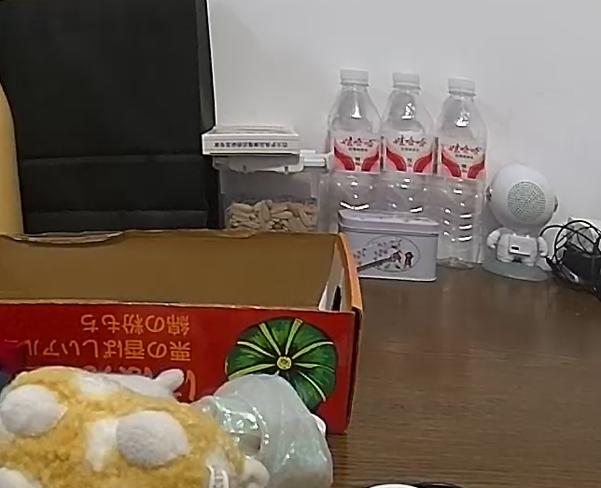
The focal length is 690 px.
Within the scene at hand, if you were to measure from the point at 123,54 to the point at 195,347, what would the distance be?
0.470m

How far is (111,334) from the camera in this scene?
355 millimetres

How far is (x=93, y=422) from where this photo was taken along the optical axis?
0.770ft

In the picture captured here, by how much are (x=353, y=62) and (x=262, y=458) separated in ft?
2.146

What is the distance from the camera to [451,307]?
65.0cm

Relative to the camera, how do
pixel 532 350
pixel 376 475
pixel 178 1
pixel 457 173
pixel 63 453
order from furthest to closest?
pixel 457 173 → pixel 178 1 → pixel 532 350 → pixel 376 475 → pixel 63 453

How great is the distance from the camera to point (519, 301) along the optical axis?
69.3 cm

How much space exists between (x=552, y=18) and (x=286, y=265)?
0.526 m

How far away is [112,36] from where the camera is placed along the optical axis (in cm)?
72.0

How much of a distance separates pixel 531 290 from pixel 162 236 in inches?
16.19

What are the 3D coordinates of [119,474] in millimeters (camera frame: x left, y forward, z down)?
(62, 222, 78)

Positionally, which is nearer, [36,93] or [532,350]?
[532,350]

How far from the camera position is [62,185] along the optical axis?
74.7 cm

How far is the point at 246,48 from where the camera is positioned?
2.721 feet

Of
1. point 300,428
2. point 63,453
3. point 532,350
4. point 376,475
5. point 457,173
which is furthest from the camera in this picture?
point 457,173

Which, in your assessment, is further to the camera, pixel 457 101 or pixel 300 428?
pixel 457 101

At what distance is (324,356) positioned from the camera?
1.168 ft

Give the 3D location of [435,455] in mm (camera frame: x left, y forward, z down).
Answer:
(-74, 355, 108)

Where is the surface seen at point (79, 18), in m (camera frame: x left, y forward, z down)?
(0.224, 0.720, -0.262)

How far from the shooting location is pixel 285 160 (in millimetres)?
706

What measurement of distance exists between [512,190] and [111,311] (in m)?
0.571

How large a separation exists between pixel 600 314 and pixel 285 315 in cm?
45.7

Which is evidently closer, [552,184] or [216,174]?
[216,174]
